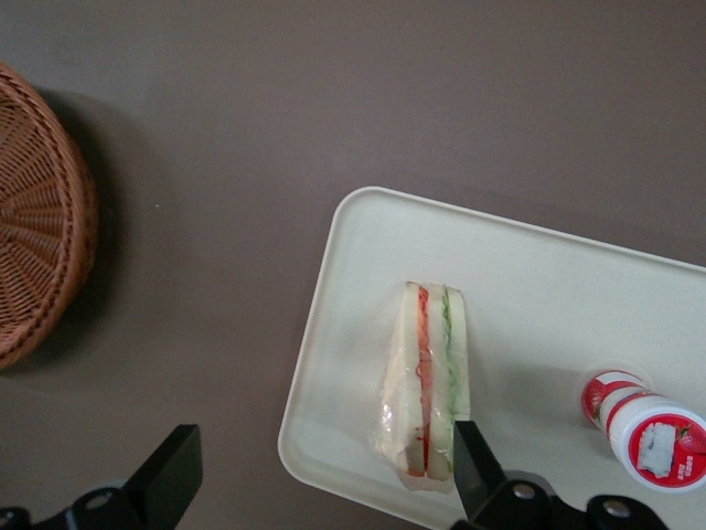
Query: How far forward of the tool tip is the sandwich, along the tool axis, in metres? Leave out the unit.
Result: 0.121
